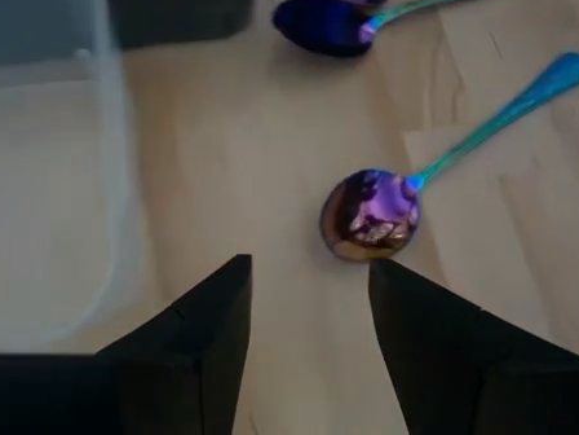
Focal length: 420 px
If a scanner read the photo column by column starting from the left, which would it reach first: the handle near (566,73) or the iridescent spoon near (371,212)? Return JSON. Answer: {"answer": "the iridescent spoon"}
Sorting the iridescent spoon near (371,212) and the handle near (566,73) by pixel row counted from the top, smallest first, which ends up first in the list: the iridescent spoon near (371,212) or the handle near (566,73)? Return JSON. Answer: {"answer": "the handle"}
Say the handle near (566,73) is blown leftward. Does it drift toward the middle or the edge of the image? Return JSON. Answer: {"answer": "the middle"}
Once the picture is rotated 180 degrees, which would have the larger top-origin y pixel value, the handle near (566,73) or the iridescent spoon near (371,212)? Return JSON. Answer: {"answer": "the handle"}
